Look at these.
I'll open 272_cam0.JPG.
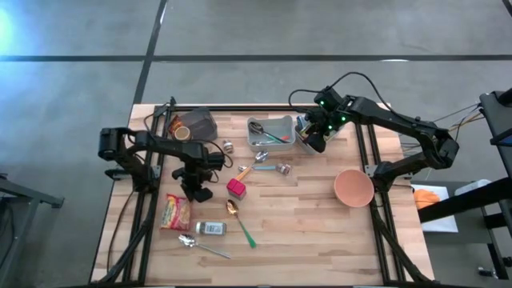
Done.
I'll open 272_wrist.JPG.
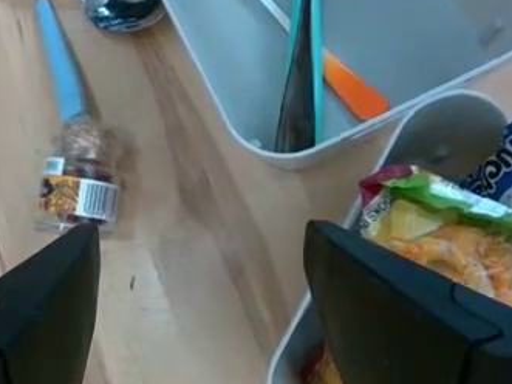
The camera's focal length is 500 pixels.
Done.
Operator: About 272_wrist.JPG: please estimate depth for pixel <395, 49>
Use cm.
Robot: around 26.9 centimetres
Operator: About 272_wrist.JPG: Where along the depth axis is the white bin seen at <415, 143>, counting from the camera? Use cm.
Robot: around 19.8 centimetres
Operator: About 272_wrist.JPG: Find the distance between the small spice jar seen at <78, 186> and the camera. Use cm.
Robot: around 23.4 centimetres
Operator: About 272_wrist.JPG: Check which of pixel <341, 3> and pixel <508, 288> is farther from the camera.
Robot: pixel <341, 3>
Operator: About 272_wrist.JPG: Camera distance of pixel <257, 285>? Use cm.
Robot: around 26.2 centimetres
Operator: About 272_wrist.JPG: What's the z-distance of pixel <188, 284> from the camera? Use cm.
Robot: around 26.5 centimetres
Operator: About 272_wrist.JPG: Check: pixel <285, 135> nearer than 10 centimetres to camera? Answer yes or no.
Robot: no
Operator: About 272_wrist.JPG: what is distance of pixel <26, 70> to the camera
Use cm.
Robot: around 28.8 centimetres
